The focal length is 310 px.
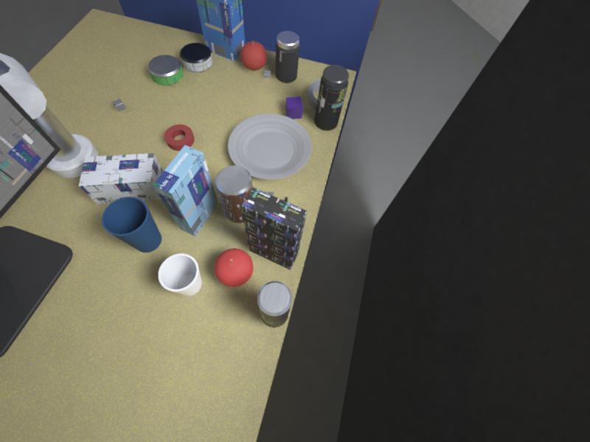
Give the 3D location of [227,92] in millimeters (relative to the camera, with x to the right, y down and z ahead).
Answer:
(-182, -347, 834)

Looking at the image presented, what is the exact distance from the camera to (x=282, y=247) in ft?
1.756

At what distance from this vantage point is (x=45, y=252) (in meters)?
0.598

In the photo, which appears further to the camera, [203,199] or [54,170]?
[54,170]

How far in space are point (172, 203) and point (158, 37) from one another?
67.2 cm

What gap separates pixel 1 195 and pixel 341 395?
132.3 centimetres

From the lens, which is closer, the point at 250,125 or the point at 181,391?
the point at 181,391

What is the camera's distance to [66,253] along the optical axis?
60.0cm

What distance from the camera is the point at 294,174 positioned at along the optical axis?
2.389 feet

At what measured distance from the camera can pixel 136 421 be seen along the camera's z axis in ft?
1.626

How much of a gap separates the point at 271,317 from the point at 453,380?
368 mm

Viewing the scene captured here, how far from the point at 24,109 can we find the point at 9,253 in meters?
0.273

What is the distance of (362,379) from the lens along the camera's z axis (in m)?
1.131

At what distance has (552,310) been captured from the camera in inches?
15.45

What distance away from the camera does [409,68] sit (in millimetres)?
2313

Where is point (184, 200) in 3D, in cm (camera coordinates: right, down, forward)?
(-19.2, -3.6, 53.6)

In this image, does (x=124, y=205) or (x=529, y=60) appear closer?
(x=124, y=205)
